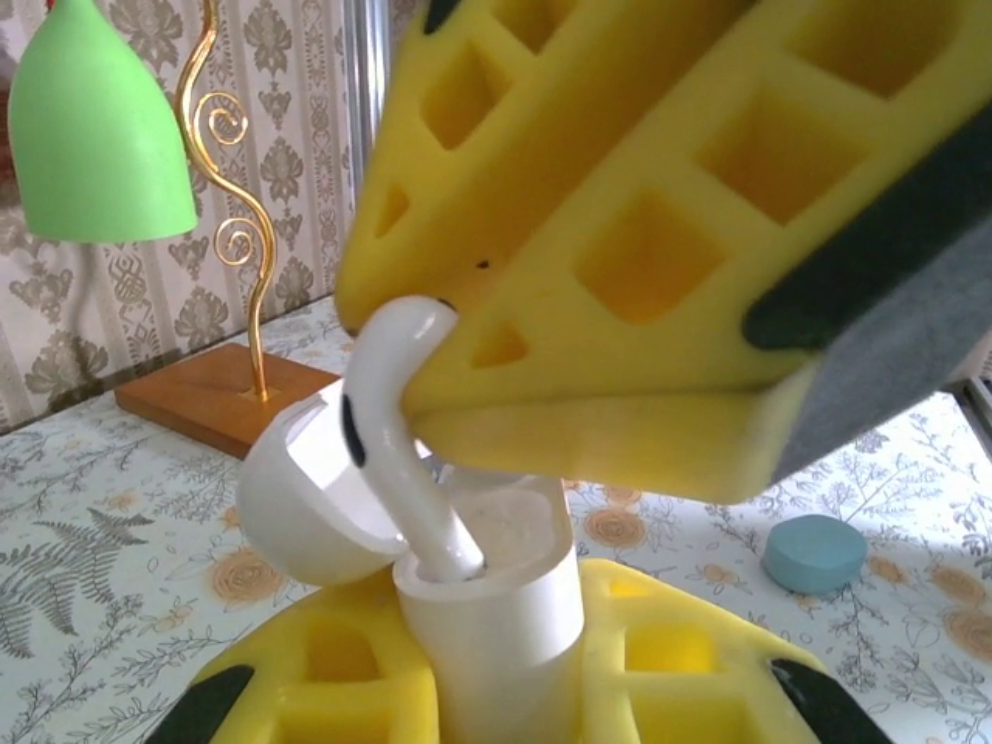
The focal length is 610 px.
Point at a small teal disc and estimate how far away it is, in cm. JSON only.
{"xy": [817, 552], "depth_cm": 33.9}
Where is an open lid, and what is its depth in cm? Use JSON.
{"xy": [303, 499], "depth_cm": 5.9}
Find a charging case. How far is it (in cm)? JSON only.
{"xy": [499, 628], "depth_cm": 6.0}
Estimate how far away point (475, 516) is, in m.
0.07
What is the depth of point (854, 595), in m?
0.34
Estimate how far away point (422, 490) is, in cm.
6.3
